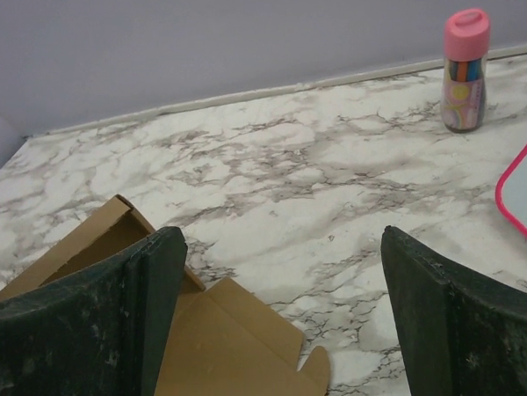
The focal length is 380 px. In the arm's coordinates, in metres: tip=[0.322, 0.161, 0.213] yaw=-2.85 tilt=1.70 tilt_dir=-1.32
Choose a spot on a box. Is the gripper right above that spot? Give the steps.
Box: at (231, 355)
Where the gripper would land: below the picture
Error right in the picture ≈ -0.110 m
Error up in the picture ≈ 0.049 m
Picture right, in the arm's axes = (cos(yaw), sin(yaw)) = (cos(-2.85), sin(-2.85)) = (-0.958, -0.287)
Picture up, in the arm's axes = (-sin(yaw), cos(yaw)) = (0.287, -0.958)
Move = error right * picture right + error up * picture up = -0.110 * (-0.958, -0.287) + 0.049 * (0.287, -0.958) = (0.119, -0.015) m
New position = tip + move = (0.322, 0.161) + (0.119, -0.015) = (0.441, 0.146) m
Distance to move = sqrt(0.119^2 + (-0.015)^2) = 0.120 m
Lined up (within 0.02 m)? 0.120 >= 0.02, so no
